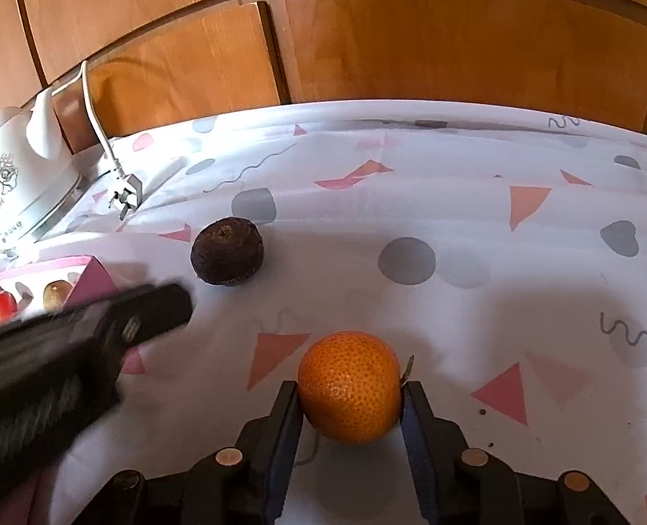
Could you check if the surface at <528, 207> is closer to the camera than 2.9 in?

no

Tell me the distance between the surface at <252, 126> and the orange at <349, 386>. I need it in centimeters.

around 29.6 cm

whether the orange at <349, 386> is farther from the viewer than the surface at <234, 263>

no

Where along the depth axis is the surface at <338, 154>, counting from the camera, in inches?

around 10.8 in

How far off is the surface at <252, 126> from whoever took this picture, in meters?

around 0.327 m

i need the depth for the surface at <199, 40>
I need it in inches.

around 11.9 in

